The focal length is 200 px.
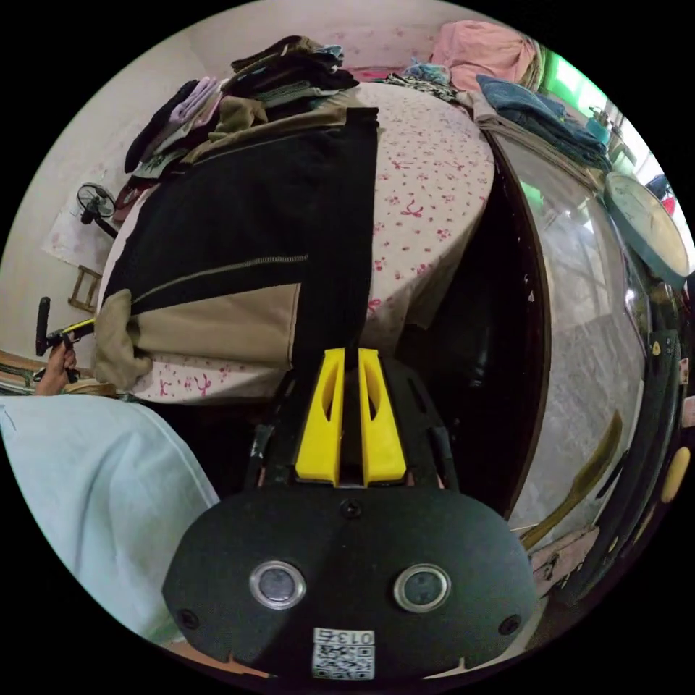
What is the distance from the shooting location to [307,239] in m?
0.21

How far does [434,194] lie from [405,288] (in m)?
0.15

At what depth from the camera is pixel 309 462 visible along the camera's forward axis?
0.06 m

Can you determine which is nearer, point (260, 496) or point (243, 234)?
point (260, 496)

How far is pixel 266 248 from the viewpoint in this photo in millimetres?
213

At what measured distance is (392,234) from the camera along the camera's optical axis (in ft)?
0.66

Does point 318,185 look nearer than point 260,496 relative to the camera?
No

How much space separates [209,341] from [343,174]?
0.935 feet

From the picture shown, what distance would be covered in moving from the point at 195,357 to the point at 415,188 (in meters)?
0.36

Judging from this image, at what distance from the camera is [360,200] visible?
213mm

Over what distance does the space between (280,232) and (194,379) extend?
21.5 cm

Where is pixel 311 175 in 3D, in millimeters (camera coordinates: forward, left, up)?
(221, 51, 253)

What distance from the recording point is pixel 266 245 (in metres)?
0.21

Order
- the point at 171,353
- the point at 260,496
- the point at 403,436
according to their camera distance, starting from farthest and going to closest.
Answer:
the point at 171,353 > the point at 403,436 > the point at 260,496

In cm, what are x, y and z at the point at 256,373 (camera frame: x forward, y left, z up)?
(20.4, 9.7, -2.2)

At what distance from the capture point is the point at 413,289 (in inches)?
7.83

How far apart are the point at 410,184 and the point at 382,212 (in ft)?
0.24

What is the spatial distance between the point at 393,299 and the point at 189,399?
280 mm

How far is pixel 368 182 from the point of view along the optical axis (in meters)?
0.21

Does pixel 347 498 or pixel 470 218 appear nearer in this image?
pixel 347 498

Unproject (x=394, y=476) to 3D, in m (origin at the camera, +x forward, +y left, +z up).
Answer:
(0.059, -0.016, -0.041)

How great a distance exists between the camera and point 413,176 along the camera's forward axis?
0.21 metres

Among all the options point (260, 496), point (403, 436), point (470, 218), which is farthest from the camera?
point (470, 218)
